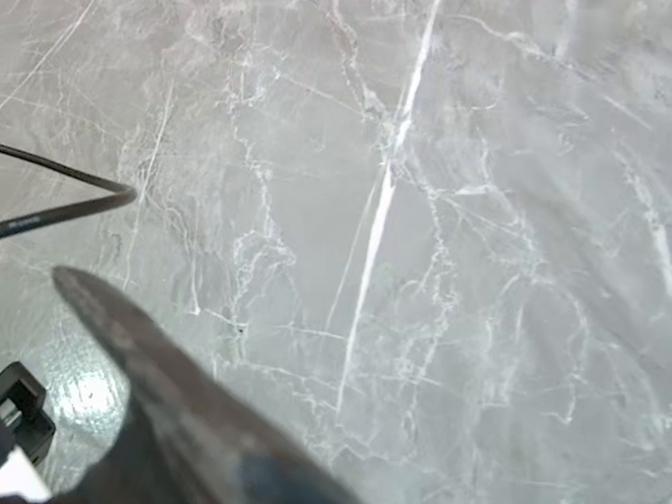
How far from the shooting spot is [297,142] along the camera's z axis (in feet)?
1.225

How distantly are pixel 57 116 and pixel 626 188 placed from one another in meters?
0.291

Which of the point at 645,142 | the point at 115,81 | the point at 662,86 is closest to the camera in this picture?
the point at 115,81

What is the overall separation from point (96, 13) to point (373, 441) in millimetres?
298

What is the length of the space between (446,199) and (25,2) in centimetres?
28.8

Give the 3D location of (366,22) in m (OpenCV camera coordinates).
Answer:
(0.014, -0.134, 0.440)

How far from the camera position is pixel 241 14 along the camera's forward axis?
42.9 cm

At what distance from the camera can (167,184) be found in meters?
0.340

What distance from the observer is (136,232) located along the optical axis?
1.046 feet

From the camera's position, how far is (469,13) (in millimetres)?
459

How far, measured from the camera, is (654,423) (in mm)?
319

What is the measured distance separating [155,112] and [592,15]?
0.892 feet

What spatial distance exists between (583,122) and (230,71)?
0.187 metres

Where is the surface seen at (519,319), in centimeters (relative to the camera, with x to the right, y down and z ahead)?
(7.1, 2.6, 33.5)

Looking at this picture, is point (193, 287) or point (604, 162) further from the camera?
point (604, 162)

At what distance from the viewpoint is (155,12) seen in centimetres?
41.9

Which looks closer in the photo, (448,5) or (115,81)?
(115,81)

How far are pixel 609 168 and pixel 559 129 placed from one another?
0.099 feet

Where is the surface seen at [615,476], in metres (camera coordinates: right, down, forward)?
(0.095, 0.077, 0.302)

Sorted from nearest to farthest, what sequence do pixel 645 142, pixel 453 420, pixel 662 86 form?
pixel 453 420, pixel 645 142, pixel 662 86

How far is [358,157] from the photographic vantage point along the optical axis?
373 mm

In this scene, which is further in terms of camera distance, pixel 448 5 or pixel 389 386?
pixel 448 5

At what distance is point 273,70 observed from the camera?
1.319 feet
